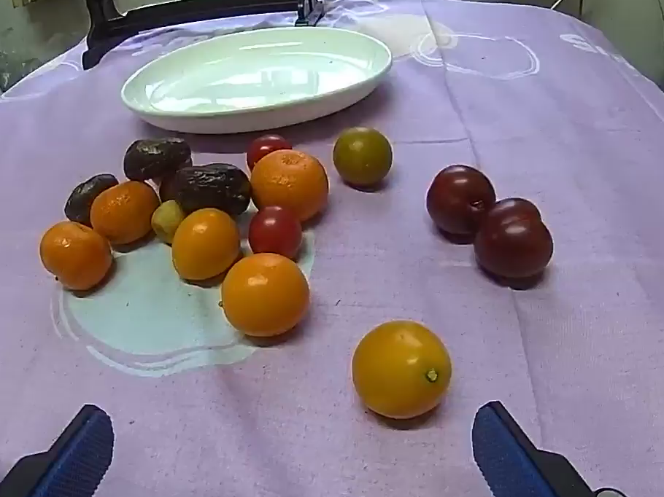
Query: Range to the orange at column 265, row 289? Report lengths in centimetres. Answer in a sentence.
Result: The distance from the camera to the orange at column 265, row 289 is 19 cm.
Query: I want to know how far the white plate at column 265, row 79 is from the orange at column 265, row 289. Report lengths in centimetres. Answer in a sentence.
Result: The white plate at column 265, row 79 and the orange at column 265, row 289 sit about 31 cm from each other.
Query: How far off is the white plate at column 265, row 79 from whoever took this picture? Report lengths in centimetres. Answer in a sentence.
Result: The camera sees the white plate at column 265, row 79 at a depth of 43 cm.
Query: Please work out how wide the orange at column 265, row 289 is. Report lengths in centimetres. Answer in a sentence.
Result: The span of the orange at column 265, row 289 from edge to edge is 4 cm.
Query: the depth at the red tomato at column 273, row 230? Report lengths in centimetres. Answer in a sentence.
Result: The range from the camera to the red tomato at column 273, row 230 is 23 cm.
